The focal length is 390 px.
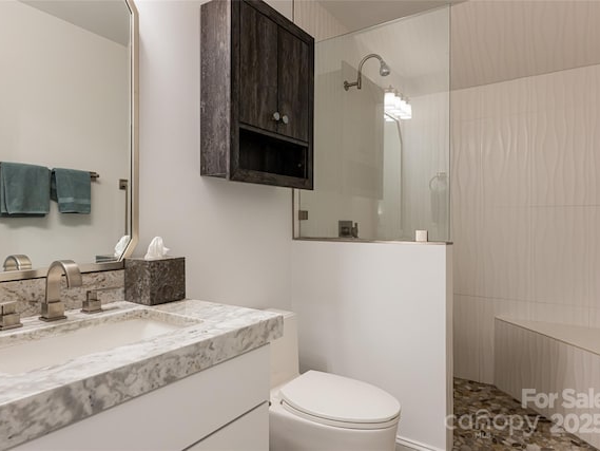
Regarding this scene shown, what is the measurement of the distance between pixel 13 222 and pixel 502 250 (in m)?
2.89

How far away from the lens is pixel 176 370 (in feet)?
2.67

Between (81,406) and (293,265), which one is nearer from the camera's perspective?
(81,406)

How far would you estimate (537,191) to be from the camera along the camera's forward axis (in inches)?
108

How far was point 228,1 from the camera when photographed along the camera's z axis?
1523 mm

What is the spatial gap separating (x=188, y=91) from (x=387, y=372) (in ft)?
5.23

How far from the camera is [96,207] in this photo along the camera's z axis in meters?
1.26

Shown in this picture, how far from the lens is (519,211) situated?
9.17 feet

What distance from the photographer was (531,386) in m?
2.51

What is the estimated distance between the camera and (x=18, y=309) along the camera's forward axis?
1045mm

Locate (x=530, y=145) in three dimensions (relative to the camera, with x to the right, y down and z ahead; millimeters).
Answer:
(1618, -562, 2762)

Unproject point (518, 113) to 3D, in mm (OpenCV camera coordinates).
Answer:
(1549, -794, 2796)

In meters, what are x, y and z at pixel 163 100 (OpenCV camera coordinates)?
(-0.52, -0.48, 1.48)

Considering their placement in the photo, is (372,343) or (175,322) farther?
(372,343)

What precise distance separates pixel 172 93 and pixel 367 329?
1433mm

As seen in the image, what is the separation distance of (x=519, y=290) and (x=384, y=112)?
169 centimetres

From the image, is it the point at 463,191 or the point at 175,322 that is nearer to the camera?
the point at 175,322

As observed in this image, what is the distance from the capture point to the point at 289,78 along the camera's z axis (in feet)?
5.95

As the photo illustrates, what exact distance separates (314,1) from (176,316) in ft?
7.25

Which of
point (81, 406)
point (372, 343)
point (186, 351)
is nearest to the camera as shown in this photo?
point (81, 406)

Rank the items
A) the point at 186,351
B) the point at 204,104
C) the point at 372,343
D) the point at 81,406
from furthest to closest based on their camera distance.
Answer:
the point at 372,343 → the point at 204,104 → the point at 186,351 → the point at 81,406

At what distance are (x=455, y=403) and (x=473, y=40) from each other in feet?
7.78

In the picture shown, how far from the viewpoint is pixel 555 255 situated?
268cm
